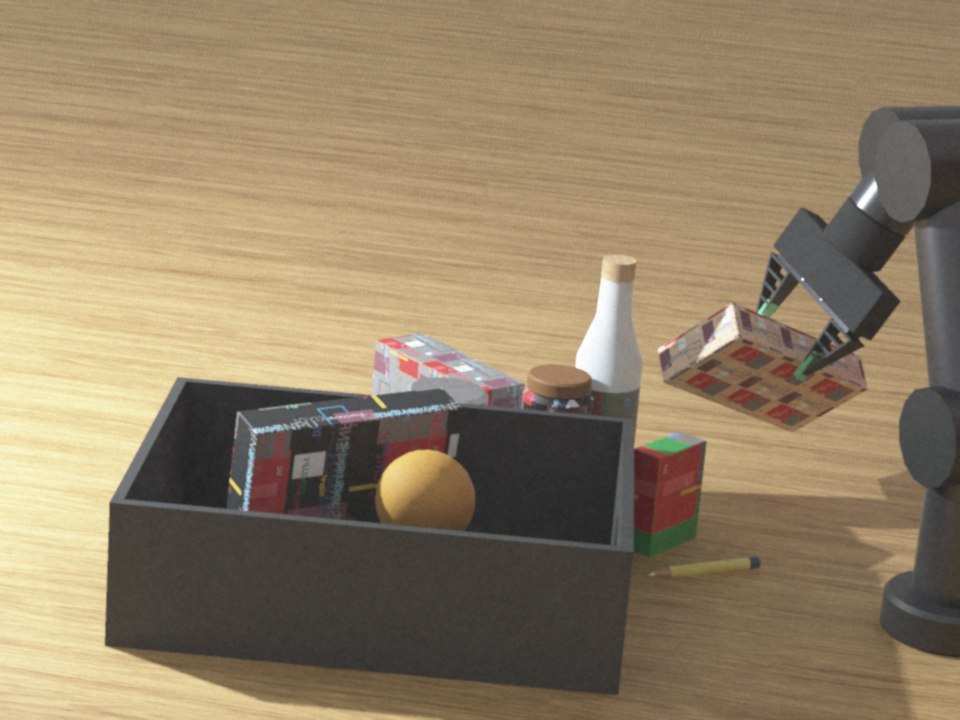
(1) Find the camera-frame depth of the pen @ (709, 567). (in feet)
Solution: 7.2 feet
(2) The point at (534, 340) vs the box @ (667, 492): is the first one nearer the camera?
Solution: No
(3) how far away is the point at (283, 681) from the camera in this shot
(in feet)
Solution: 6.3 feet
